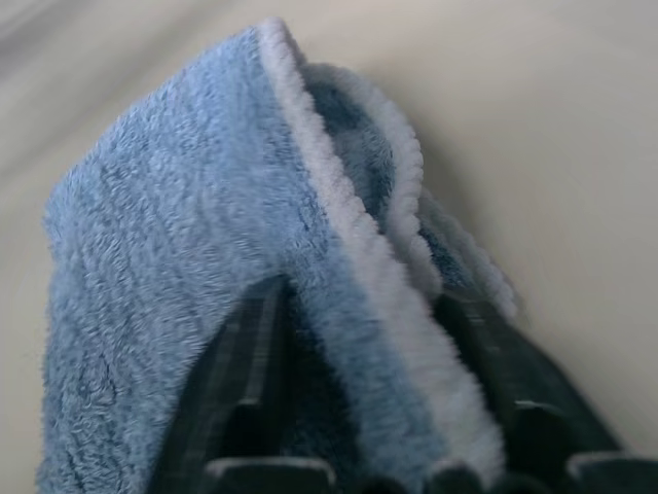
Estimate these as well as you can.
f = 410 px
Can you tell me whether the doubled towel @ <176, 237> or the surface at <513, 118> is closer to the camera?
the doubled towel @ <176, 237>
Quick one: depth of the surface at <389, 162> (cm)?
10.0 centimeters
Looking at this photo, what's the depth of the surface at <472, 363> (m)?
0.066 meters
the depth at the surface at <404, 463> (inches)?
2.5 inches
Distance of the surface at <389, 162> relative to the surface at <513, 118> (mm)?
59 millimeters
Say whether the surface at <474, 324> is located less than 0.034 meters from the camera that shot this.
no
